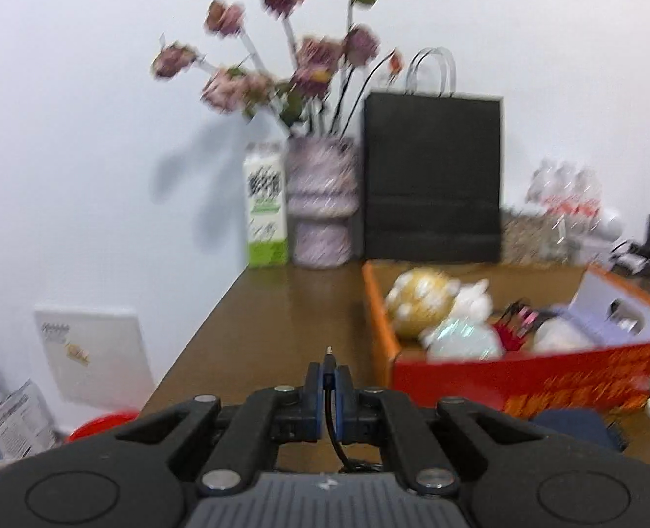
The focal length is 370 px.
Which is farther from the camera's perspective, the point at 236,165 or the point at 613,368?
the point at 236,165

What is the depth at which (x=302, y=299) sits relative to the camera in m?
0.536

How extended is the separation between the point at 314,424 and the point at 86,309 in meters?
1.035

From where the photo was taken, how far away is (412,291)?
1.115 feet

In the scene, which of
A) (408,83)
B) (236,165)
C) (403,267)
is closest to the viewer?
(403,267)

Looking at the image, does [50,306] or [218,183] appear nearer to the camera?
[218,183]

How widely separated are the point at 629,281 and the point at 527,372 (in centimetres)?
61.0

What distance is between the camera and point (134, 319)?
86.5 cm

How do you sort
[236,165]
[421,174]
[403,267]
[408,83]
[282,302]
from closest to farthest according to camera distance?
[403,267] < [282,302] < [421,174] < [408,83] < [236,165]

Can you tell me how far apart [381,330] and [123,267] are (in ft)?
2.605

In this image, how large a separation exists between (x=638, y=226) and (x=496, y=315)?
713 millimetres

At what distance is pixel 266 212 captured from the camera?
2.221 feet

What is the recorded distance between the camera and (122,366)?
90.9 centimetres

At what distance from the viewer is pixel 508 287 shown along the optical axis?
443 millimetres

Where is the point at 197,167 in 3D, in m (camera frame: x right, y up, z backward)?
(-0.283, 0.217, -0.759)

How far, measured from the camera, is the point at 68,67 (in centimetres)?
69.0

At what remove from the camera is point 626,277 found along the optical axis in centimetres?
59.1

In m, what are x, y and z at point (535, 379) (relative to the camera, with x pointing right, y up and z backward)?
(0.153, -0.082, -0.223)

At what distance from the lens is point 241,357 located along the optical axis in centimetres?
37.7

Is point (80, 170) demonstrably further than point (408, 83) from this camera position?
Yes

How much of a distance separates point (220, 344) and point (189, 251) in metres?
0.469

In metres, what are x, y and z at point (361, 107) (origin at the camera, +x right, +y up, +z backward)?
(0.069, 0.296, -0.647)

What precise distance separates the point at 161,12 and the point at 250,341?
0.796 metres
